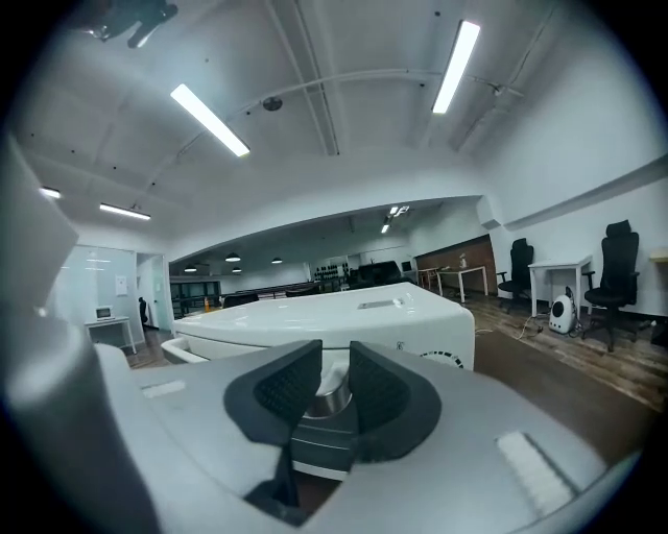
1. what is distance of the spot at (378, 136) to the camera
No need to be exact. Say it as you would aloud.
Eight feet.
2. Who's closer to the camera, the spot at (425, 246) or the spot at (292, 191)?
The spot at (292, 191).
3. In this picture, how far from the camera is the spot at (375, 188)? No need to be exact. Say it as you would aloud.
Eight feet.
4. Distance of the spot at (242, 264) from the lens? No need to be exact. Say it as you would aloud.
Fifteen feet.
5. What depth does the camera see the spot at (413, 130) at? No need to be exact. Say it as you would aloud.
Seven feet.
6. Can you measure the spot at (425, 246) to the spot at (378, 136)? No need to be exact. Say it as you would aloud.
Eleven feet.
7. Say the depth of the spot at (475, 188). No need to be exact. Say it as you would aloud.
Seven feet.
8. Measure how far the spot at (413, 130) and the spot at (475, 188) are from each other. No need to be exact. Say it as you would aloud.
Five feet.
